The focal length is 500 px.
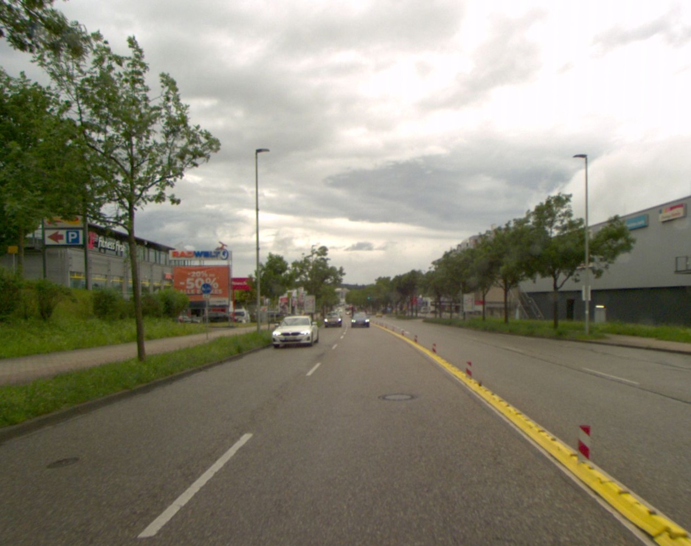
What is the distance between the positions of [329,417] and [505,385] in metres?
4.59

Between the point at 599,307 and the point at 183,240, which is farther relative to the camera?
the point at 599,307

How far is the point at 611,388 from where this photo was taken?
10036 millimetres

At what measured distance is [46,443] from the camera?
709 cm

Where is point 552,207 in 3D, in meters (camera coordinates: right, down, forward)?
(13.37, -4.09, 31.53)

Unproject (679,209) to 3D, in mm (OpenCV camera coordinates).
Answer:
(26805, -5003, 38818)

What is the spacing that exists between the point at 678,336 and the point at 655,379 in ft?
46.7

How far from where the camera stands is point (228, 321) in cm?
5103

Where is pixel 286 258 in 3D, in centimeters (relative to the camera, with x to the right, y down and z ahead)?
(-363, -86, 3296)

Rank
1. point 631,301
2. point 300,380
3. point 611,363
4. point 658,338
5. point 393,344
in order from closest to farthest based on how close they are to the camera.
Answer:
point 300,380 < point 611,363 < point 393,344 < point 658,338 < point 631,301

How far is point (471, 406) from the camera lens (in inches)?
322

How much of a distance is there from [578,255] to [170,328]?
24.6 meters

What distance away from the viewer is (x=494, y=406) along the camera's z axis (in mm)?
7771

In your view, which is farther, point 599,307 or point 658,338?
point 599,307

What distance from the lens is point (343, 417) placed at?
25.6 feet

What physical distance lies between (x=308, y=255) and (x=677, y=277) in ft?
127

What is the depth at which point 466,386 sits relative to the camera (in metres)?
10.1

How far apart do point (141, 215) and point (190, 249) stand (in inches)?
1448

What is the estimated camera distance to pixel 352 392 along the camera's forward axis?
10088 millimetres

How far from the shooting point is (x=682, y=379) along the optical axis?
38.6 feet

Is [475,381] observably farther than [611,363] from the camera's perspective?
No

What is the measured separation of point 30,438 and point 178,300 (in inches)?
1189

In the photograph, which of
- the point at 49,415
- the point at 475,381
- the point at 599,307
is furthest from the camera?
the point at 599,307
